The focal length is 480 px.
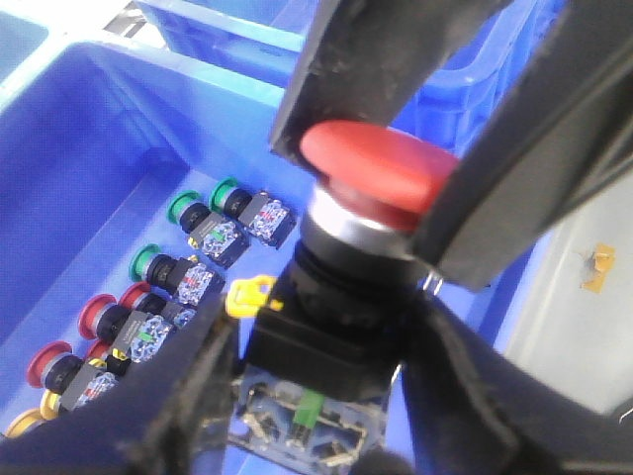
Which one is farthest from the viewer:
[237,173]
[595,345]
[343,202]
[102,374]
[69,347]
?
[595,345]

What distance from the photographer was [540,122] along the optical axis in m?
0.07

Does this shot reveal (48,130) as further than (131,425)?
Yes

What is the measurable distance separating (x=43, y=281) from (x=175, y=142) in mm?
179

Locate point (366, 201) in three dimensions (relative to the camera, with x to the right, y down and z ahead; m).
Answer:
(0.009, -0.003, 0.089)

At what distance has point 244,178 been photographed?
1.476 feet

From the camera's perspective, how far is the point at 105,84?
0.43 metres

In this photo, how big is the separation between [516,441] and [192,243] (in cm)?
40.6

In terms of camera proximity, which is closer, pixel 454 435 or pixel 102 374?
pixel 454 435

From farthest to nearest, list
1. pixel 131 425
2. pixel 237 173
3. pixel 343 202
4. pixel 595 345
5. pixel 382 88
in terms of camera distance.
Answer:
pixel 595 345
pixel 237 173
pixel 382 88
pixel 343 202
pixel 131 425

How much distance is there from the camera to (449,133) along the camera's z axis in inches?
13.83

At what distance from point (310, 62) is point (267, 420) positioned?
0.07 m

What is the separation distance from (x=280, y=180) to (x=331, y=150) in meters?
0.32

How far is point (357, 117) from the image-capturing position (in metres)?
0.11

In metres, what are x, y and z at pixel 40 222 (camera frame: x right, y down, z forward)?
(-0.244, 0.006, 0.430)

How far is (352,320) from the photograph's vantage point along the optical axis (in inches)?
3.70

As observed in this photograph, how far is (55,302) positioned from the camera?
460 mm

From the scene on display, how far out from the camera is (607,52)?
0.06m

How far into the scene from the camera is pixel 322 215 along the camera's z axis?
0.297 ft

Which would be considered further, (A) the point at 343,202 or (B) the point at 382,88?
(B) the point at 382,88

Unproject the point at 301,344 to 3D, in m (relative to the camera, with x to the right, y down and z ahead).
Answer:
(-0.003, 0.026, 0.096)

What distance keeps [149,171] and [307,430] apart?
461mm

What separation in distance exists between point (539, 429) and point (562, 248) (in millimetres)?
1317
